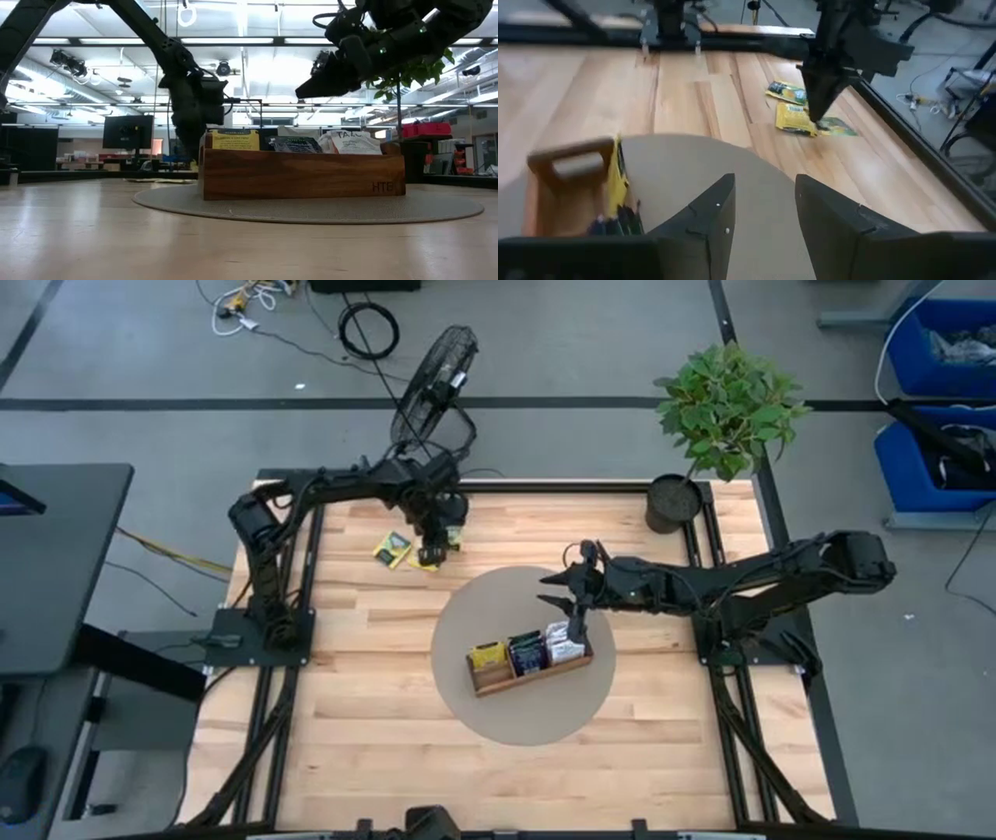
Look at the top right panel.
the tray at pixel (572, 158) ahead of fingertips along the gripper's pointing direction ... 11.6 centimetres
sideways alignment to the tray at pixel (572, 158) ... left 17.1 centimetres
